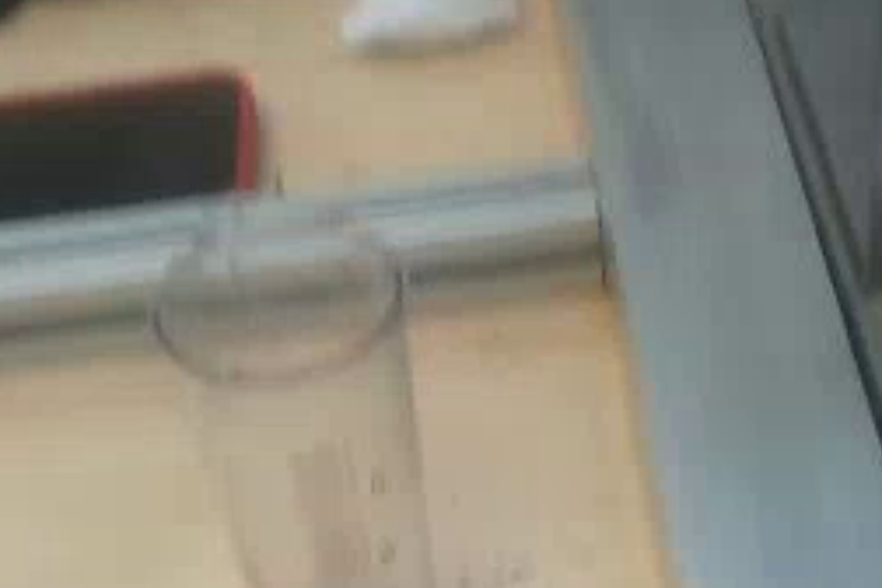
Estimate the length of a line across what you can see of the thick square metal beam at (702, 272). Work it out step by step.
Physical size ≈ 5.0 cm
Endpoints: (616, 288), (819, 251)
Size in the image = √((819 - 616)² + (288 - 251)²) = 206 px
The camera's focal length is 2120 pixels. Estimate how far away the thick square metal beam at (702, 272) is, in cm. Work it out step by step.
Distance = focal length · physical size / size in the image = 2120 · 5.0 / 206 = 51.5 cm
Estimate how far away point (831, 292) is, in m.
0.508
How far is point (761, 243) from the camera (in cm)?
52.4
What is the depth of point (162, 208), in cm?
59.6
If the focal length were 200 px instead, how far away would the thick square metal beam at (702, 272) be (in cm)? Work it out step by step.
Distance = focal length · physical size / size in the image = 200 · 5.0 / 206 = 4.9 cm
